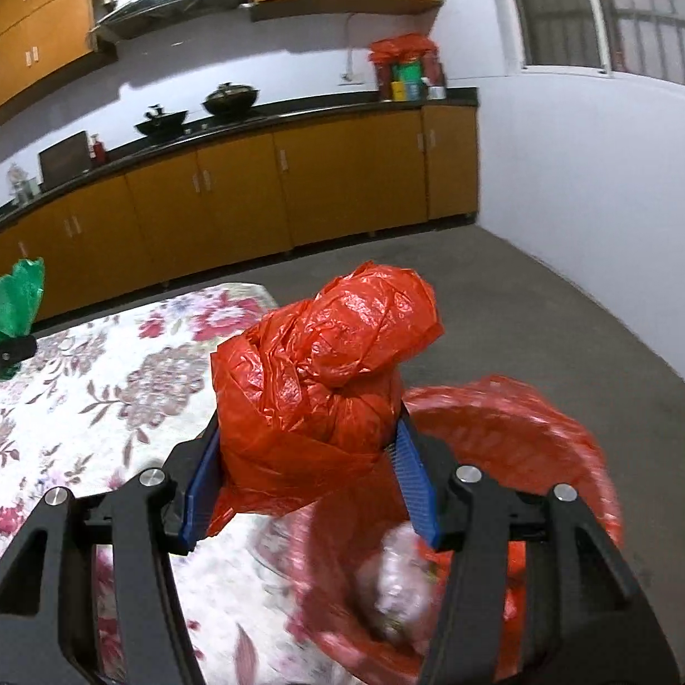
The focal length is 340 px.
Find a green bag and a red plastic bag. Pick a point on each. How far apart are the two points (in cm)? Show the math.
Green bag: at (19, 304), depth ≈ 16.8 cm
Red plastic bag: at (307, 387), depth ≈ 9.3 cm
Offset in the image plane ≈ 19.6 cm
Depth offset = 16.8 - 9.3 = 7.5 cm
Distance = √(offset in the image plane² + depth offset²) = √(19.6² + 7.5²) = 21.0 cm
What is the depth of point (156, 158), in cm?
138.8
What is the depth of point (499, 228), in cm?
170.2
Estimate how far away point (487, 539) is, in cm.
5.0
